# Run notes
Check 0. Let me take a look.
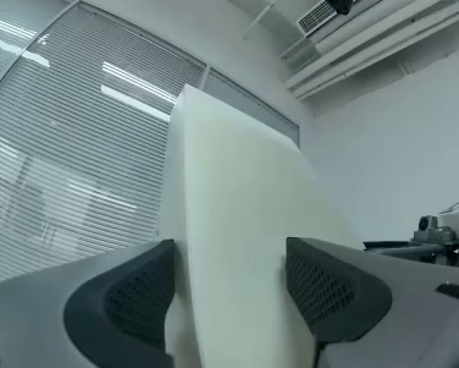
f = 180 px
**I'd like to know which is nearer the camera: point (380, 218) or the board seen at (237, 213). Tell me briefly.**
Closer: the board seen at (237, 213)

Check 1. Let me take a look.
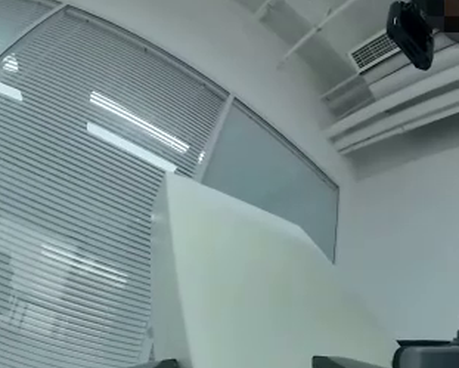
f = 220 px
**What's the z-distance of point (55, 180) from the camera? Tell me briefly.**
Around 73.8 centimeters.

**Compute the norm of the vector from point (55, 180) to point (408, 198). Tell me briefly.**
They're about 205.5 centimeters apart.

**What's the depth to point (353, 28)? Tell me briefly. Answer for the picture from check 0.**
Around 106.2 centimeters.

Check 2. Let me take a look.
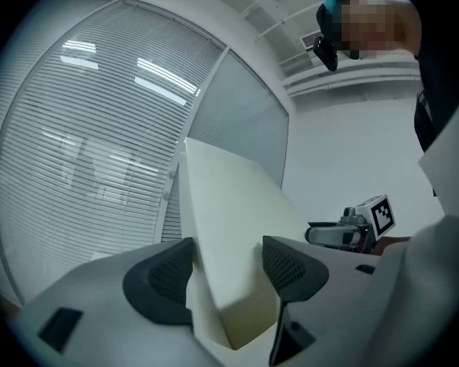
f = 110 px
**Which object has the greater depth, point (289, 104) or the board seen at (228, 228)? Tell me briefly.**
Point (289, 104) is the farther one.

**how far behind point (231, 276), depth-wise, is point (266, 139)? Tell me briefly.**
Point (266, 139) is farther by 97.4 centimeters.

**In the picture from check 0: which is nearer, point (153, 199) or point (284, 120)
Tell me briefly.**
Point (153, 199) sits closer.

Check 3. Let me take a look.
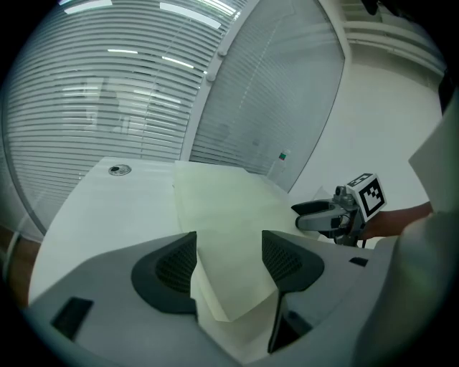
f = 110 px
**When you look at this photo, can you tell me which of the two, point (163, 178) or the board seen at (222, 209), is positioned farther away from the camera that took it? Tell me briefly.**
Point (163, 178) is more distant.

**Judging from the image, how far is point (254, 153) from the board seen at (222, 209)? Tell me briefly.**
Approximately 51.8 centimeters.

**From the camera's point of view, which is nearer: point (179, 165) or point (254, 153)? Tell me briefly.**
Point (179, 165) sits closer.

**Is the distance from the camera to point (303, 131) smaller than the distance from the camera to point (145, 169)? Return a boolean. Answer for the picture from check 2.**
false

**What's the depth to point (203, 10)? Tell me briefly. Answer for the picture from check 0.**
Point (203, 10) sits about 134.1 centimeters away.

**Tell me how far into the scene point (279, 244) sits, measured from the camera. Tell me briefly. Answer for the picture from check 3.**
Depth: 6.5 centimeters.

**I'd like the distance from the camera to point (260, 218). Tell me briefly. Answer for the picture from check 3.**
14.1 centimeters.

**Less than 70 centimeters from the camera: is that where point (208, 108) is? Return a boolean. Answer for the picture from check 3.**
true

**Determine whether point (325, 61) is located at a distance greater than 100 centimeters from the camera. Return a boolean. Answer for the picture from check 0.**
true

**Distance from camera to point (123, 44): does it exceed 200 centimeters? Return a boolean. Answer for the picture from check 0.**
false

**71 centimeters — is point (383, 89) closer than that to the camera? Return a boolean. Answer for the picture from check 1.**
false

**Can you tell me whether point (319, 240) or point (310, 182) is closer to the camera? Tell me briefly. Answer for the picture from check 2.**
Point (319, 240), it seems.

